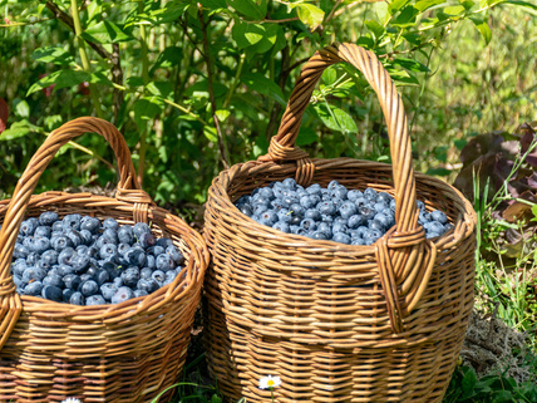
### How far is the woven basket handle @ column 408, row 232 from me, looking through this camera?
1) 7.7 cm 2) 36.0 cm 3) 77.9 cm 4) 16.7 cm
3) 77.9 cm

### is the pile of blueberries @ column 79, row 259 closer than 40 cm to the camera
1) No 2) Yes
1) No

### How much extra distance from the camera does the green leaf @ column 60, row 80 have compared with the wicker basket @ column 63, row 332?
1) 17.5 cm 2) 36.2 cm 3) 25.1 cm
3) 25.1 cm

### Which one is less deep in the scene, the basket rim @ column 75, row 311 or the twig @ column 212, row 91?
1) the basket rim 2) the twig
1) the basket rim

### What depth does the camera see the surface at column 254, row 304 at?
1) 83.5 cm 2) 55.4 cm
1) 83.5 cm

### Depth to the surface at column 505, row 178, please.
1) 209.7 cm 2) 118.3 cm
2) 118.3 cm

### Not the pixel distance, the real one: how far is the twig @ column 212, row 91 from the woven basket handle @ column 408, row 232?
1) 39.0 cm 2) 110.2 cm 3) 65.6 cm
1) 39.0 cm

